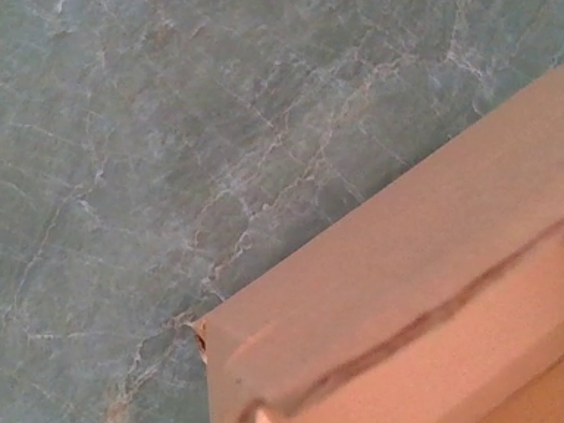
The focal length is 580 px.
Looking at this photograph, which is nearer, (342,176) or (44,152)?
(44,152)

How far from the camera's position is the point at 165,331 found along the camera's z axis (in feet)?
0.718

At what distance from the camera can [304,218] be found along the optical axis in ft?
0.781

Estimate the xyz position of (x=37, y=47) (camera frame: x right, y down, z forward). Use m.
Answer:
(-0.098, -0.066, 0.229)

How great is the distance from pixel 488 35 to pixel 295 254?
0.442 ft

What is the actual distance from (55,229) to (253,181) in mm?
81

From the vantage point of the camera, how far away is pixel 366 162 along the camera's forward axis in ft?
0.812

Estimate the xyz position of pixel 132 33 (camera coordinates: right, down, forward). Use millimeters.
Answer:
(-61, -73, 238)

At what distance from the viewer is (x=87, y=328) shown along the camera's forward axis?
21.3 cm

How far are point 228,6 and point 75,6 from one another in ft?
0.207

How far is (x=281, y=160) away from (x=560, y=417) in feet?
0.467

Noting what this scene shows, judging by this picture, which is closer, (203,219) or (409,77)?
(203,219)

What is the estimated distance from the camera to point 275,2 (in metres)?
0.253

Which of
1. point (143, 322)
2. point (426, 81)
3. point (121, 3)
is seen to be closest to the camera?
point (143, 322)

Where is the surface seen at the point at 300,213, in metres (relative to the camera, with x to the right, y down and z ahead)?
(0.007, 0.001, 0.238)

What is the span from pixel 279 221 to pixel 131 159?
0.064 meters

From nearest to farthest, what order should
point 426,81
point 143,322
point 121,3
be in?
point 143,322
point 121,3
point 426,81

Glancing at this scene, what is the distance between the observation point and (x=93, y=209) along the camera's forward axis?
0.222m

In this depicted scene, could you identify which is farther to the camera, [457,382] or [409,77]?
[409,77]

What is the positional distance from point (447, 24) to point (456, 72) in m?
0.022

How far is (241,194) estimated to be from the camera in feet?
0.770

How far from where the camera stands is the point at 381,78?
25.6 centimetres

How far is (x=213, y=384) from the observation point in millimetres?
213
